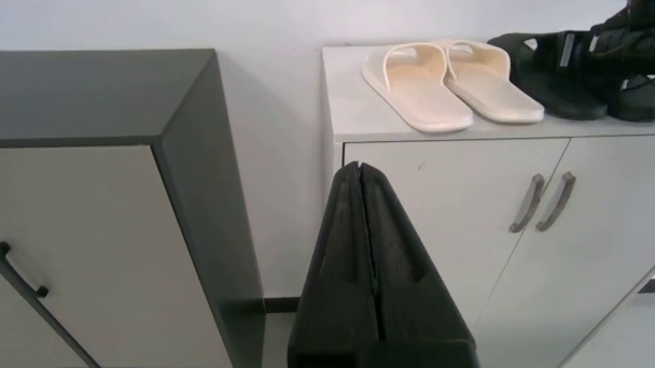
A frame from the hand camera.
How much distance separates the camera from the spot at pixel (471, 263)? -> Maybe 41.6 cm.
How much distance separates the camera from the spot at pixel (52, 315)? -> Maybe 44.8 cm.
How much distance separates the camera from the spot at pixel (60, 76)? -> Maybe 41.3 cm.
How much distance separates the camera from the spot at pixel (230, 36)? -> Maybe 48.4 cm.
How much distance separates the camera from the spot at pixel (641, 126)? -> Maybe 30.9 cm.
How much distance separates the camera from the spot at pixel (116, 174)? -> Maybe 31.9 cm.
